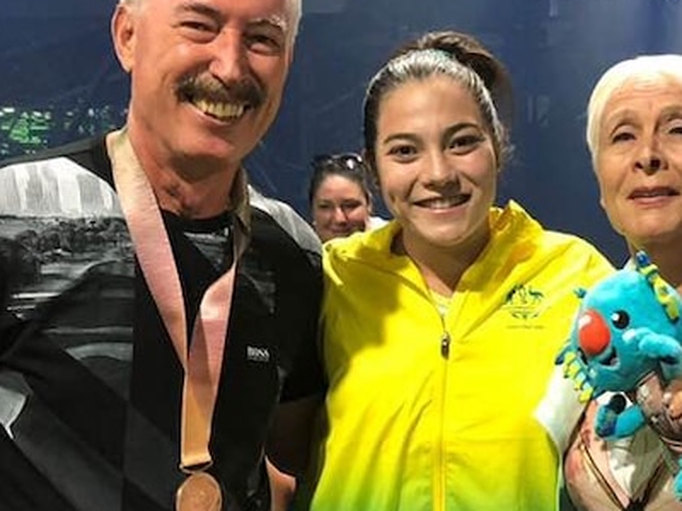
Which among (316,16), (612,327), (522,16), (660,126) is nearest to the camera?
(612,327)

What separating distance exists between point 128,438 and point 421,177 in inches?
22.4

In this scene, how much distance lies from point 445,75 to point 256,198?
338 mm

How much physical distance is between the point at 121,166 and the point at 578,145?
17.8ft

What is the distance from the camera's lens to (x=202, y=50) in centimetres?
132

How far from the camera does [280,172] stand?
11.4 ft

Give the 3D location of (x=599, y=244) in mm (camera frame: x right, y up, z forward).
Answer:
(1792, 78, 7221)

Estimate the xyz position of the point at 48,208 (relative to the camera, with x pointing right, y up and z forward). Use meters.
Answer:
(-0.35, 0.06, 1.29)

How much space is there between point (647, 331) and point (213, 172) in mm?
584

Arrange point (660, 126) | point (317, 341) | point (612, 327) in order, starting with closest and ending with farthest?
1. point (612, 327)
2. point (660, 126)
3. point (317, 341)

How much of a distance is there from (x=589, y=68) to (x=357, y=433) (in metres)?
5.53

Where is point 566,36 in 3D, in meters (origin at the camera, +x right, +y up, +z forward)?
(1.35, 1.31, 6.25)

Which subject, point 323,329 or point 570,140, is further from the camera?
point 570,140

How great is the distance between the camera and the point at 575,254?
165 centimetres

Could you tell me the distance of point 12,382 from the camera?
1285mm

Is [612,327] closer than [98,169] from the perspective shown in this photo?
Yes

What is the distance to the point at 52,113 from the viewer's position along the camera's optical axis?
257 cm

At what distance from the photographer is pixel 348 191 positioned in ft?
10.8

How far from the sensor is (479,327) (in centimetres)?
153

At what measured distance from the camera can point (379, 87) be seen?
5.41 feet

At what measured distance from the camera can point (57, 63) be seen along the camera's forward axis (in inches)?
101

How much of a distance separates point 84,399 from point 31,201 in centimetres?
24

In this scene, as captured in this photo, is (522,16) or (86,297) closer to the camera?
(86,297)
